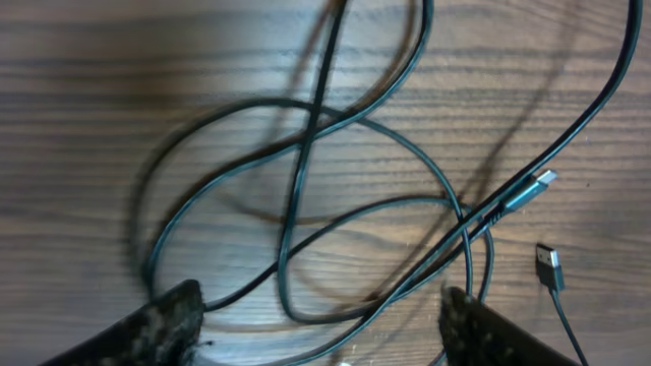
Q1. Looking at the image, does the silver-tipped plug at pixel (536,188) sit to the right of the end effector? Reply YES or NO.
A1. YES

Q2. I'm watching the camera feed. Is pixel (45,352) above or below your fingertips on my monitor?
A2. below

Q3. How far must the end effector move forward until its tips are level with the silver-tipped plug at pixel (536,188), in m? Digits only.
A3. 0.083

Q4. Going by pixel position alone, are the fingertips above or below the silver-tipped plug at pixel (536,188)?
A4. below

